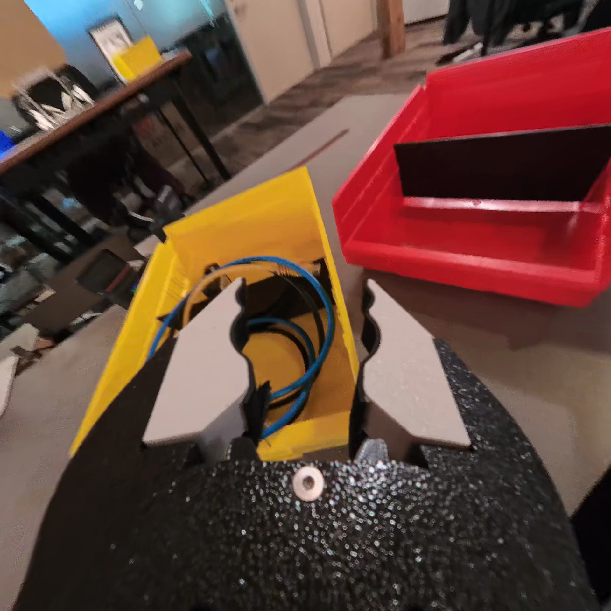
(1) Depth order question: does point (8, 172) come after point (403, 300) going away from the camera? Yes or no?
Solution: Yes.
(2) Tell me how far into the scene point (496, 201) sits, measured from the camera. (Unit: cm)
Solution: 30.9 centimetres.
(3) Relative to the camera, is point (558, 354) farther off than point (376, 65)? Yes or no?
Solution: No.
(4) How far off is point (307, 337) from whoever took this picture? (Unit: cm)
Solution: 26.6 centimetres.
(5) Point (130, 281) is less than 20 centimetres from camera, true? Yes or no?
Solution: No.
